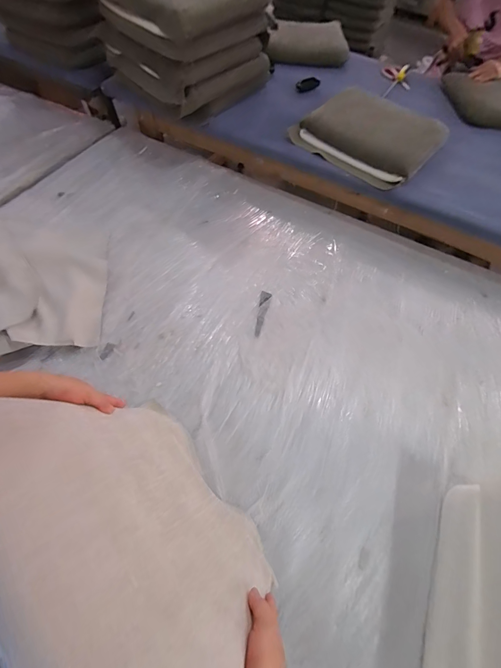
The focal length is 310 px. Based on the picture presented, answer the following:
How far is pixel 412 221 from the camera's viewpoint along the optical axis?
105.6 centimetres

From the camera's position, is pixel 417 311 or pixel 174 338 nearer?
pixel 174 338

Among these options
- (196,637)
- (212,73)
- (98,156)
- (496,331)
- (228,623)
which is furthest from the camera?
(98,156)

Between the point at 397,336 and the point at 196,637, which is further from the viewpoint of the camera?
the point at 397,336

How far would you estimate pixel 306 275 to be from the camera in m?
0.966

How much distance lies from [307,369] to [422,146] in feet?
2.885

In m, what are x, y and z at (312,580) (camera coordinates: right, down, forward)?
(0.120, 0.482, 0.599)

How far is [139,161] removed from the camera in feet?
3.894

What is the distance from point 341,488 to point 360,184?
0.927 meters

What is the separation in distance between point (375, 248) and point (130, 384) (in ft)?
2.889

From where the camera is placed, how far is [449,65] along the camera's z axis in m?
1.485

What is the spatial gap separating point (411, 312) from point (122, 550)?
913 mm

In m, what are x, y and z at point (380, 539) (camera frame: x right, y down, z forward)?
(0.273, 0.431, 0.642)

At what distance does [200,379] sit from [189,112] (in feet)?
3.064

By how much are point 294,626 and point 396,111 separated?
1515 millimetres

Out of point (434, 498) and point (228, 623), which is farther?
point (434, 498)

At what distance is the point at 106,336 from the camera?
32.65 inches

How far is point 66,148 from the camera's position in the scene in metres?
1.209

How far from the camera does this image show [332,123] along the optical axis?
1.074 m

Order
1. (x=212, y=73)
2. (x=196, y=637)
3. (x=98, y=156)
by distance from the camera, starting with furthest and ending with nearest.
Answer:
1. (x=98, y=156)
2. (x=212, y=73)
3. (x=196, y=637)

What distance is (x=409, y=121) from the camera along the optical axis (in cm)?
108.0

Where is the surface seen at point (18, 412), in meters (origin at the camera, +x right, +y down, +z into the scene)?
(-0.287, 0.097, 0.378)

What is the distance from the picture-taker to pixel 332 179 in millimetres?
1085
